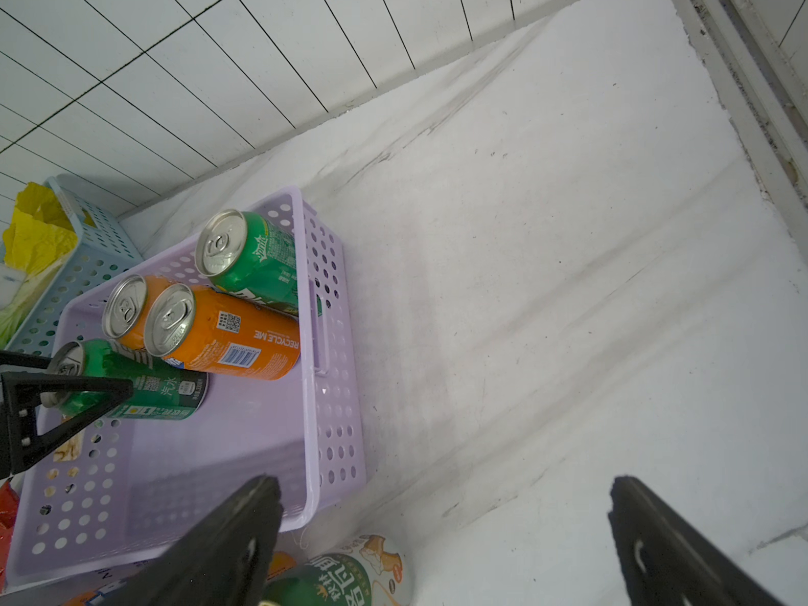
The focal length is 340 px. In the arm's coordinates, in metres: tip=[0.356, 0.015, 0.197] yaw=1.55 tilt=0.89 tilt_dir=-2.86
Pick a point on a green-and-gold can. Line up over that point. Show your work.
Green-and-gold can: pixel (364, 575)
Where the gripper would land: (529, 462)
Error right in the picture ≈ -0.105 m
Error up in the picture ≈ -0.063 m
Picture right, in the arm's axes = (cos(yaw), sin(yaw)) = (cos(1.55), sin(1.55)) = (0.021, 1.000)
Picture up, in the arm's axes = (-sin(yaw), cos(yaw)) = (-1.000, 0.021)
Move = error right × picture right + error up × picture up = -0.105 × (0.021, 1.000) + (-0.063) × (-1.000, 0.021) = (0.061, -0.106) m
New position = tip + move = (0.356, 0.015) + (0.061, -0.106) = (0.417, -0.091) m
Distance to move = √(0.061² + (-0.106)²) = 0.122 m
Lined up before the move (within 0.02 m)? 0.122 ≥ 0.02, so no
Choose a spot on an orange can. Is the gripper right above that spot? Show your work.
Orange can: pixel (210, 332)
Where the gripper would land: (529, 462)
Error right in the picture ≈ -0.223 m
Error up in the picture ≈ 0.085 m
Picture right, in the arm's axes = (cos(yaw), sin(yaw)) = (cos(1.55), sin(1.55)) = (0.021, 1.000)
Picture up, in the arm's axes = (-sin(yaw), cos(yaw)) = (-1.000, 0.021)
Move = error right × picture right + error up × picture up = -0.223 × (0.021, 1.000) + 0.085 × (-1.000, 0.021) = (-0.090, -0.221) m
New position = tip + move = (0.356, 0.015) + (-0.090, -0.221) = (0.266, -0.206) m
Distance to move = √((-0.090)² + (-0.221)²) = 0.239 m
Lined up (within 0.02 m)? 0.239 ≥ 0.02, so no
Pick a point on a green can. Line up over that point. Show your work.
Green can: pixel (245, 249)
Where the gripper would land: (529, 462)
Error right in the picture ≈ -0.190 m
Error up in the picture ≈ 0.140 m
Picture right, in the arm's axes = (cos(yaw), sin(yaw)) = (cos(1.55), sin(1.55)) = (0.021, 1.000)
Picture up, in the arm's axes = (-sin(yaw), cos(yaw)) = (-1.000, 0.021)
Move = error right × picture right + error up × picture up = -0.190 × (0.021, 1.000) + 0.140 × (-1.000, 0.021) = (-0.144, -0.187) m
New position = tip + move = (0.356, 0.015) + (-0.144, -0.187) = (0.212, -0.172) m
Distance to move = √((-0.144)² + (-0.187)²) = 0.236 m
Lined up before the move (within 0.02 m)? 0.236 ≥ 0.02, so no
